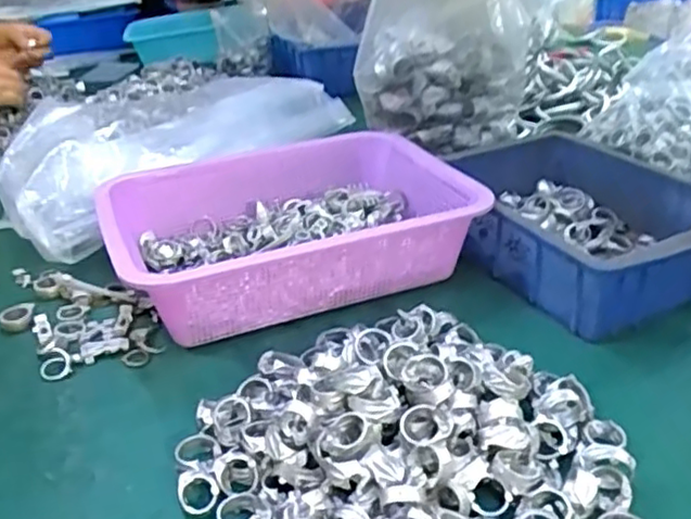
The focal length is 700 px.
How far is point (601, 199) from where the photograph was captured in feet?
2.23

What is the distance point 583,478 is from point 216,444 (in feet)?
0.70

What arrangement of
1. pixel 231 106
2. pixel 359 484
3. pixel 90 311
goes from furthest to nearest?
pixel 231 106
pixel 90 311
pixel 359 484

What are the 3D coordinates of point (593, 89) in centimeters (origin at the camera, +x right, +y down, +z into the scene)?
(34.4, -23.5, 96.6)

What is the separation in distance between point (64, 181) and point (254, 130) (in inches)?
7.93

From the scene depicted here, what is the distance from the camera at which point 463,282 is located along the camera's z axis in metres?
0.62

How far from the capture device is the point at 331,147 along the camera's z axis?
70.6 centimetres

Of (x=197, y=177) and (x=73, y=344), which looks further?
(x=197, y=177)

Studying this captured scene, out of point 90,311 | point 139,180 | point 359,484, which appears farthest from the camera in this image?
point 139,180

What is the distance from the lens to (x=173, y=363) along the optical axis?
521 millimetres

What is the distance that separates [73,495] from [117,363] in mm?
126

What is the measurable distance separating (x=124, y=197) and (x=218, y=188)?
0.09m

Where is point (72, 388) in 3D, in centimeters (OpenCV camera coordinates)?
(-19.7, 9.2, 49.8)

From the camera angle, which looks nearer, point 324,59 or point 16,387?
point 16,387

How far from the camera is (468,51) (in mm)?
737

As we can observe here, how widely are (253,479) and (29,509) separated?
133 millimetres

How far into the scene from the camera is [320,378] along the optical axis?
1.408ft

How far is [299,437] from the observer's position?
1.322 ft

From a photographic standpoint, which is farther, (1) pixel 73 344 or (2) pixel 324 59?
(2) pixel 324 59

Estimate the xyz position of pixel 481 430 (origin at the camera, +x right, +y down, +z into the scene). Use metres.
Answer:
(0.078, 0.098, 0.401)

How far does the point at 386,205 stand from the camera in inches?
24.76

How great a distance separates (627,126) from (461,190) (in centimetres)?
20.2

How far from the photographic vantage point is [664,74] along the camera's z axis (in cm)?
72.7
